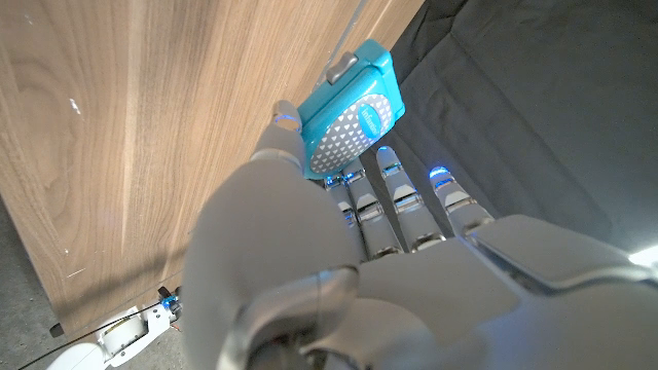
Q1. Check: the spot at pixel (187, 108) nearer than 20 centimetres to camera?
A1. No

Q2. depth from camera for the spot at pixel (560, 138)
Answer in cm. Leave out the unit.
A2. 63.6

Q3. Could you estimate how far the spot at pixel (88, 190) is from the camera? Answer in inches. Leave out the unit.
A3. 12.4

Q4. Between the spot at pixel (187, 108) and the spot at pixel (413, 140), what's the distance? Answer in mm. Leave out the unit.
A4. 707

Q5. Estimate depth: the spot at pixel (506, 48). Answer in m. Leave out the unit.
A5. 0.628

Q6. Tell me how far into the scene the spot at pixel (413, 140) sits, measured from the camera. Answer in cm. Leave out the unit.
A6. 81.7

